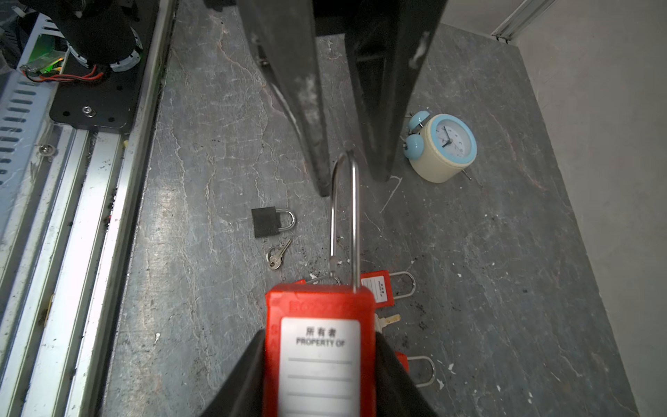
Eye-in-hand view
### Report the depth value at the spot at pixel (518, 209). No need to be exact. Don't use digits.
Four hundred six millimetres.

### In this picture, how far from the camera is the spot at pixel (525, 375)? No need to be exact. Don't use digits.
Three hundred twenty-four millimetres.

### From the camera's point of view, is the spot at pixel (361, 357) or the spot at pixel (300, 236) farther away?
The spot at pixel (300, 236).

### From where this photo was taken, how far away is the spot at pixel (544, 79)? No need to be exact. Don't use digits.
Five hundred thirteen millimetres.

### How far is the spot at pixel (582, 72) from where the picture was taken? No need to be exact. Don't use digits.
Four hundred fifty-seven millimetres.

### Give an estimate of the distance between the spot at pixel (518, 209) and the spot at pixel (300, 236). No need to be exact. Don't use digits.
Three hundred eighty-six millimetres.

